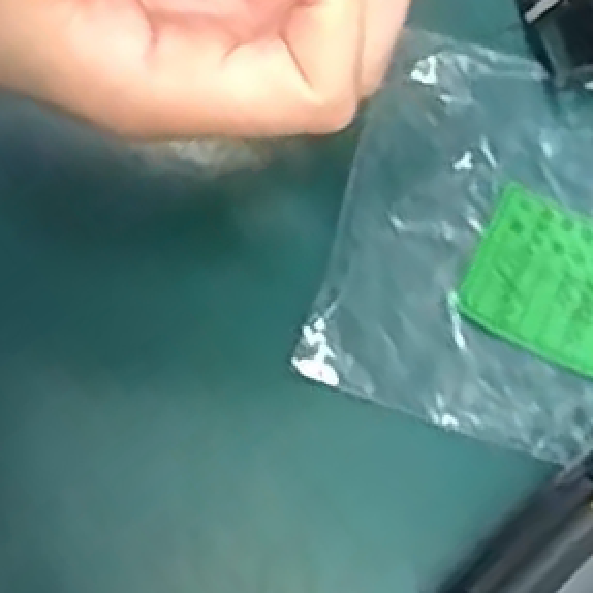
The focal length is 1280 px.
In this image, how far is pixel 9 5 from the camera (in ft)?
0.88

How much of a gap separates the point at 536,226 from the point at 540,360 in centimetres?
4.0

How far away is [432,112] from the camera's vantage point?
1.272 ft

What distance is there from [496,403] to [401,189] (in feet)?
0.22

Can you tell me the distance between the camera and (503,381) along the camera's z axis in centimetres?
36.7

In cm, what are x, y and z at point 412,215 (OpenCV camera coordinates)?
(3.3, -2.3, 37.6)

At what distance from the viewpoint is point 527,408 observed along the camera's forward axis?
1.199ft

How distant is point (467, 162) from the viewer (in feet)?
1.26

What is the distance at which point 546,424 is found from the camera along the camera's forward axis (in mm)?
364

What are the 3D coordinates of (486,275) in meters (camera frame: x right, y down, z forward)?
(0.054, -0.006, 0.376)

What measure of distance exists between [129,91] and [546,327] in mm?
157

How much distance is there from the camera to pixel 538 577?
0.32 metres

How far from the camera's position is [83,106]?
0.28m

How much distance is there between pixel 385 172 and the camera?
0.38 meters

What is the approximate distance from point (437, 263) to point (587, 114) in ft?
0.23

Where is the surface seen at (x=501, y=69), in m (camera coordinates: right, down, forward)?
(0.061, -0.069, 0.396)
